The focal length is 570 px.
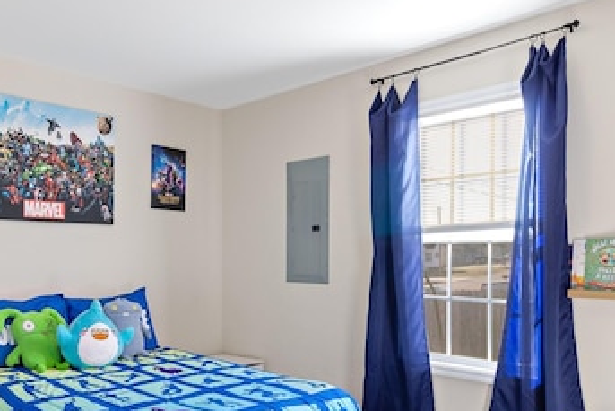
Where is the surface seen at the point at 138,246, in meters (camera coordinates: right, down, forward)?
(-1.25, 0.30, 4.09)

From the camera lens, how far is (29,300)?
126 inches

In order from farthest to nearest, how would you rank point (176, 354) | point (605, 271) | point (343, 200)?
point (343, 200) → point (176, 354) → point (605, 271)

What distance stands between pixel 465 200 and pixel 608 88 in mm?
881

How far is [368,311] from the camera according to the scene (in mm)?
3639

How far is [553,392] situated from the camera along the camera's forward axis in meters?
2.89

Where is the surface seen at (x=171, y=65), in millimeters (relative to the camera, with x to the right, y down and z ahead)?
(-900, -901, 3766)

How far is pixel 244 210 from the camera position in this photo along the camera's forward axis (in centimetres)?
455

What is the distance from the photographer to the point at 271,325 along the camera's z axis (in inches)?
168

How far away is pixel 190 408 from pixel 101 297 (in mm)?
1921

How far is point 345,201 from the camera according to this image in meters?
3.95

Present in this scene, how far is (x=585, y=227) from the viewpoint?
3003 mm

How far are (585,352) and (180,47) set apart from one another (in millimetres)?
2736

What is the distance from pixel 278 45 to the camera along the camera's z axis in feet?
11.6

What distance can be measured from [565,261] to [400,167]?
105 cm

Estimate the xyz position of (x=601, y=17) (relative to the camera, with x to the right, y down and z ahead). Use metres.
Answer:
(1.36, -0.87, 3.08)

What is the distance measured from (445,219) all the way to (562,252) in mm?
775

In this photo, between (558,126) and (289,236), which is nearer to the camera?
(558,126)

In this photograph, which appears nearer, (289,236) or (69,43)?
(69,43)

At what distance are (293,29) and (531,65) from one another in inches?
48.7

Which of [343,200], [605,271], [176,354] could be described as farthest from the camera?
[343,200]

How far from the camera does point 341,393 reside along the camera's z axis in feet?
8.31
